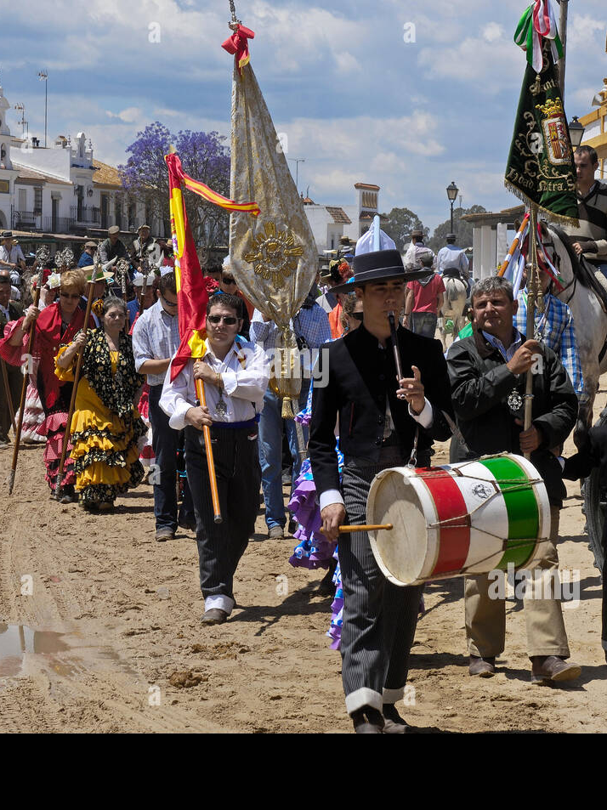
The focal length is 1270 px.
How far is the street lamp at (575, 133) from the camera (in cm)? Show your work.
Edge pixels: (573, 117), (579, 146)
Physical span ≈ 32.5 cm
Span in the image = sqrt((579 - 573)^2 + (146 - 117)^2) = 30 px
Depth = focal length * physical span / span in the image = 1270 * 32.5 / 30 = 1375.8 cm
